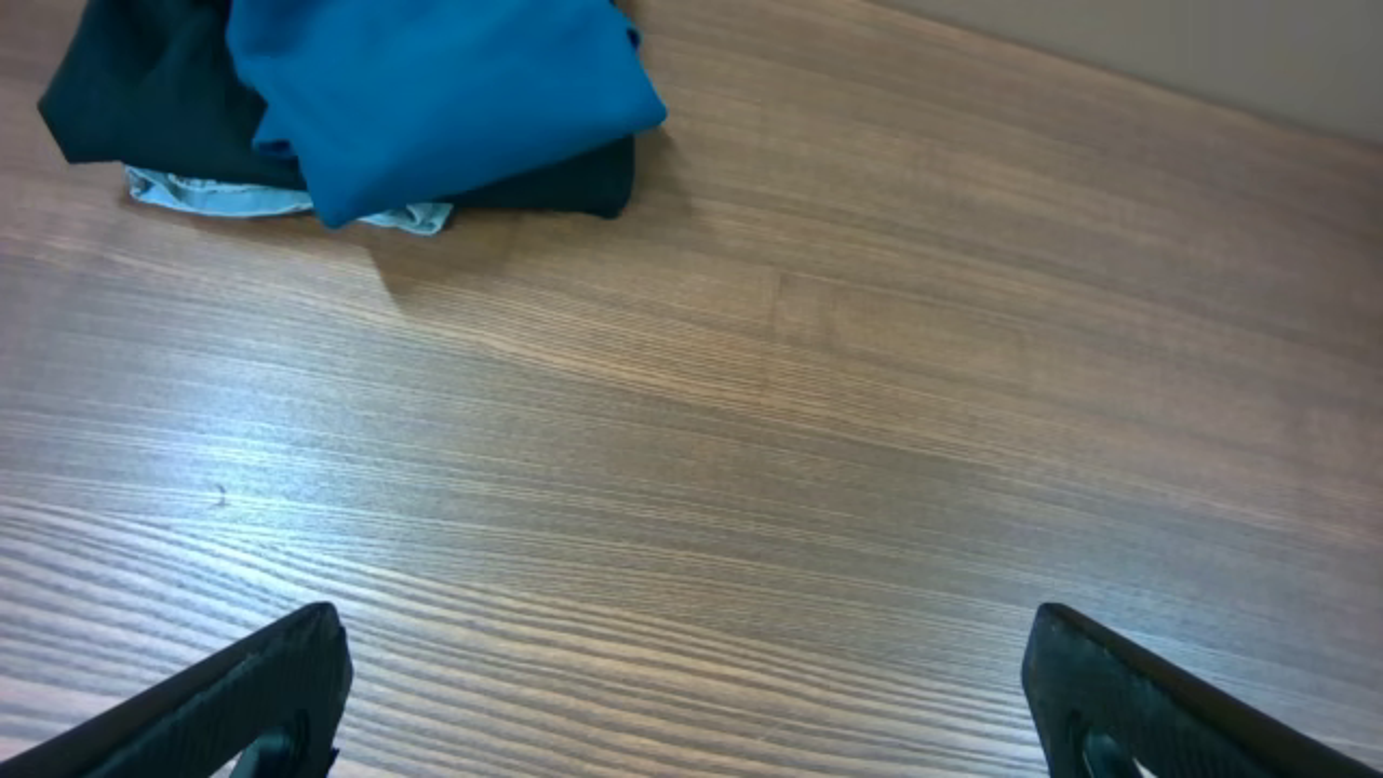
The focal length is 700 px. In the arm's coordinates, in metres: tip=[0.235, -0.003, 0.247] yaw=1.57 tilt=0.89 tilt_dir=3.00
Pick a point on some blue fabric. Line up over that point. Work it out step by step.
Blue fabric: at (435, 96)
Spot straight below the gripper: (589, 681)
Error right in the picture ≈ -0.094 m
Error up in the picture ≈ 0.249 m
Picture right, in the arm's axes = (cos(yaw), sin(yaw)) = (cos(1.57), sin(1.57)) = (0.001, 1.000)
Picture up, in the arm's axes = (-sin(yaw), cos(yaw)) = (-1.000, 0.001)
Move = error right × picture right + error up × picture up = -0.094 × (0.001, 1.000) + 0.249 × (-1.000, 0.001) = (-0.249, -0.094) m
New position = tip + move = (0.235, -0.003) + (-0.249, -0.094) = (-0.014, -0.097) m
Distance to move = √((-0.249)² + (-0.094)²) = 0.266 m
Lined up to begin with (within 0.02 m)? 0.266 ≥ 0.02, so no
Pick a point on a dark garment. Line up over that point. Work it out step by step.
Dark garment: at (145, 106)
Spot straight below the gripper: (589, 681)
Error right in the picture ≈ -0.236 m
Error up in the picture ≈ 0.253 m
Picture right, in the arm's axes = (cos(yaw), sin(yaw)) = (cos(1.57), sin(1.57)) = (0.001, 1.000)
Picture up, in the arm's axes = (-sin(yaw), cos(yaw)) = (-1.000, 0.001)
Move = error right × picture right + error up × picture up = -0.236 × (0.001, 1.000) + 0.253 × (-1.000, 0.001) = (-0.253, -0.236) m
New position = tip + move = (0.235, -0.003) + (-0.253, -0.236) = (-0.018, -0.239) m
Distance to move = √((-0.253)² + (-0.236)²) = 0.346 m
Lined up to begin with (within 0.02 m)? 0.346 ≥ 0.02, so no
